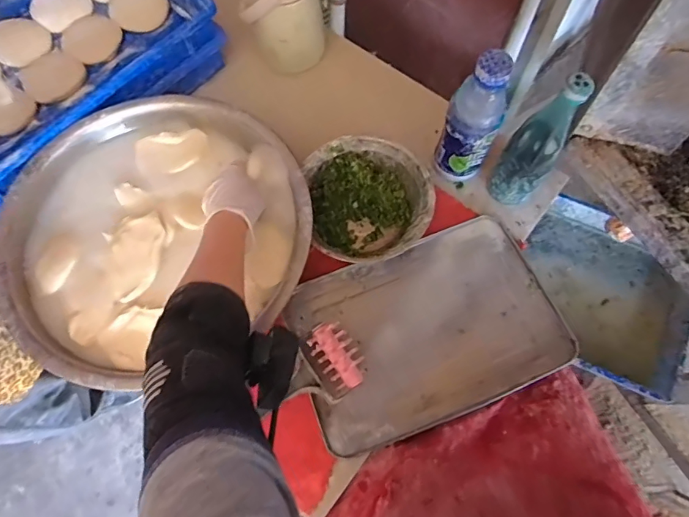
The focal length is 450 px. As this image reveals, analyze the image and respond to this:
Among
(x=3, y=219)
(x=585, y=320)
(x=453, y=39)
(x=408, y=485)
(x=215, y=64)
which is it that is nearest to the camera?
(x=408, y=485)

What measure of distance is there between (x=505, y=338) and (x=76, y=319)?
21.19 inches

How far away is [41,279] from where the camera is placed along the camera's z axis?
57.0 cm

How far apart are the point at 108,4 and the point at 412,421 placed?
810 millimetres

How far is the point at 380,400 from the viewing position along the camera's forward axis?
584 mm

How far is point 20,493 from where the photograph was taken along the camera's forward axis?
1279mm

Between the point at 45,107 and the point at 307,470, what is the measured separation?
2.177ft

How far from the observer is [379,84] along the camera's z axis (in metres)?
0.74

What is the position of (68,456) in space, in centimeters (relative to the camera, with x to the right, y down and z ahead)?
(-82.8, 59.3, 136.2)

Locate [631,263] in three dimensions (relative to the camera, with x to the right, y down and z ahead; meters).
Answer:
(0.595, 0.010, 0.939)

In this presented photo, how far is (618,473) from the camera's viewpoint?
0.54 metres

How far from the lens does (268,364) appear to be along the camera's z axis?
0.38 m

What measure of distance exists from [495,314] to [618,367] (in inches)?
16.98

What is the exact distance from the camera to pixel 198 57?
712mm

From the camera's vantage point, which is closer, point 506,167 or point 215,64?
point 506,167

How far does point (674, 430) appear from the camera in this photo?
1.12 m

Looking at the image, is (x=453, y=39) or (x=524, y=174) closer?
(x=524, y=174)

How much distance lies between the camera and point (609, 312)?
915 millimetres

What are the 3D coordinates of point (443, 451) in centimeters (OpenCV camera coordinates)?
(12.1, 23.6, 55.4)

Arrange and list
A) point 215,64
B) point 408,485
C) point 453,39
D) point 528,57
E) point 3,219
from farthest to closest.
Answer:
1. point 453,39
2. point 528,57
3. point 215,64
4. point 3,219
5. point 408,485

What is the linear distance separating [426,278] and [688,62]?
1.217 ft

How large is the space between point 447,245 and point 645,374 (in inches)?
20.50

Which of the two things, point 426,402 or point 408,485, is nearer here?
point 408,485
